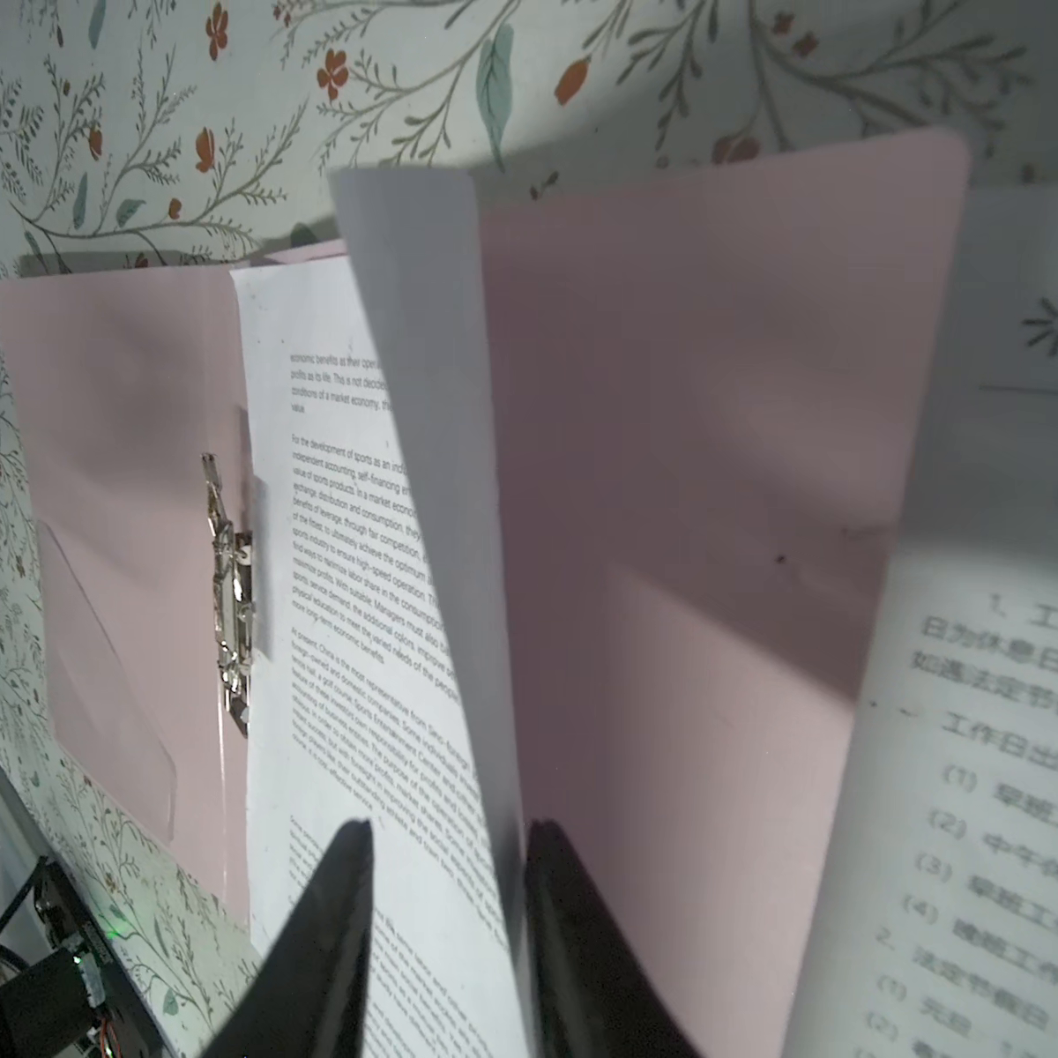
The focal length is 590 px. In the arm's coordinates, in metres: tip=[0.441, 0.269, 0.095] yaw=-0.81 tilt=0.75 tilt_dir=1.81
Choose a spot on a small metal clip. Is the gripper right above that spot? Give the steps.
Small metal clip: pixel (231, 582)
Spot straight below the gripper: (630, 693)
Gap right in the image ~ -0.185 m
Gap up in the image ~ 0.002 m
Image right, in the arm's axes = (cos(yaw), sin(yaw)) = (cos(-0.81), sin(-0.81)) = (0.689, -0.724)
Image up, in the arm's axes = (-sin(yaw), cos(yaw)) = (0.724, 0.689)
Move = gap right * image right + gap up * image up = -0.185 * (0.689, -0.724) + 0.002 * (0.724, 0.689) = (-0.126, 0.135) m
Goal = tip + move = (0.441, 0.269) + (-0.126, 0.135) = (0.315, 0.404) m
Distance to move = sqrt((-0.126)**2 + 0.135**2) = 0.185 m
Lined up (within 0.02 m)? 0.185 >= 0.02, so no
